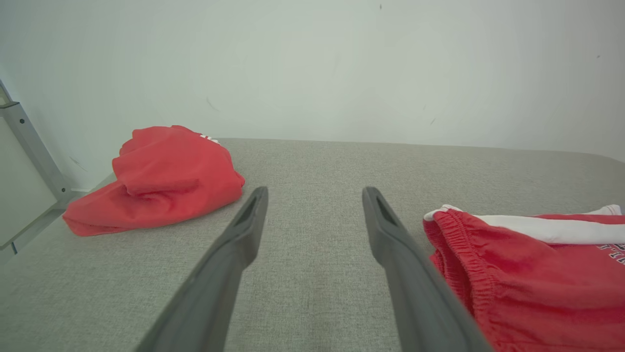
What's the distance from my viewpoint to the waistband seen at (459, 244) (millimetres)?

Around 184 mm

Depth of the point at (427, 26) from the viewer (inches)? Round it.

Around 20 in

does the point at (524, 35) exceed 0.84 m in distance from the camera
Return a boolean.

False

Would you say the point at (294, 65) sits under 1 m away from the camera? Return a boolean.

True

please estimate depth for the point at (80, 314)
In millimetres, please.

Around 174 mm

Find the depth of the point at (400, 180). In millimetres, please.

Around 323 mm

